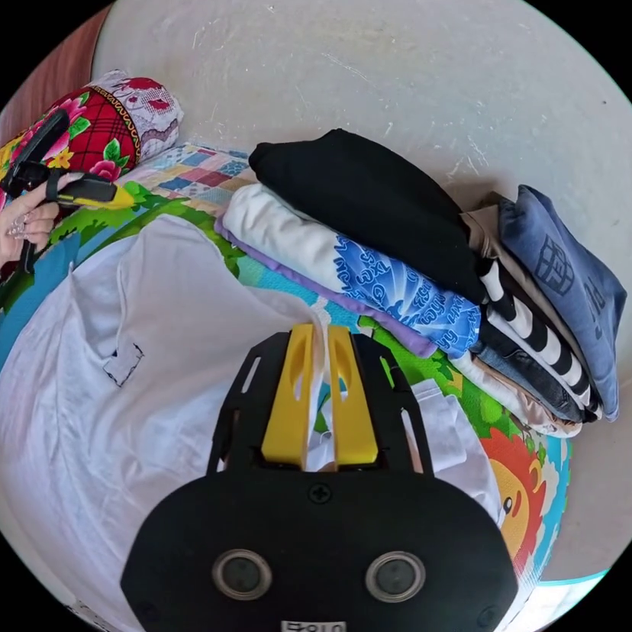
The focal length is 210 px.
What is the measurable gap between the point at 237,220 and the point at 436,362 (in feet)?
1.14

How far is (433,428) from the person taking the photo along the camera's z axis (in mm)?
214

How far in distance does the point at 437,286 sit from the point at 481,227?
0.11 m

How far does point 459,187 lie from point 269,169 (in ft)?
1.36

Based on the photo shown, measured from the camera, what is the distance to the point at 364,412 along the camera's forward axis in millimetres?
69

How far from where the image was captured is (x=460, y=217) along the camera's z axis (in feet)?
0.80

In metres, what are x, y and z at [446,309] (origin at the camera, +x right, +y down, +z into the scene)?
(0.144, -0.009, 0.211)

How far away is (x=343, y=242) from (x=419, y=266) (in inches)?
3.48

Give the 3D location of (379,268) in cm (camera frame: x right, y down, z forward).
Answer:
(6.8, -5.1, 22.1)

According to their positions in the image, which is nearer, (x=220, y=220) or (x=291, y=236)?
(x=291, y=236)

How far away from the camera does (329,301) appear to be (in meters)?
0.30

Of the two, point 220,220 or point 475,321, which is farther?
point 220,220

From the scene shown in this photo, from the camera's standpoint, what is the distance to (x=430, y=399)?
0.783ft

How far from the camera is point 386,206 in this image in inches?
9.01

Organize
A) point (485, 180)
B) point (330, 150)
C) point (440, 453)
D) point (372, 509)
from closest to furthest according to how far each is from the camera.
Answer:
point (372, 509) < point (440, 453) < point (330, 150) < point (485, 180)

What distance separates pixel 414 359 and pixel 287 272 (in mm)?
221

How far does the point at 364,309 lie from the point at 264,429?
232 mm

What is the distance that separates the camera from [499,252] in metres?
0.20

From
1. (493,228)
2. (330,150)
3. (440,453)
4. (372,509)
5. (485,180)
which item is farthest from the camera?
(485,180)

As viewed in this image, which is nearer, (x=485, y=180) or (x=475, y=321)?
(x=475, y=321)

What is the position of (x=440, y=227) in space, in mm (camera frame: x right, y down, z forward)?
(149, -109, 222)

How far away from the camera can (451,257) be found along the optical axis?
0.21m

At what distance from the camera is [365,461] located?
0.182 ft
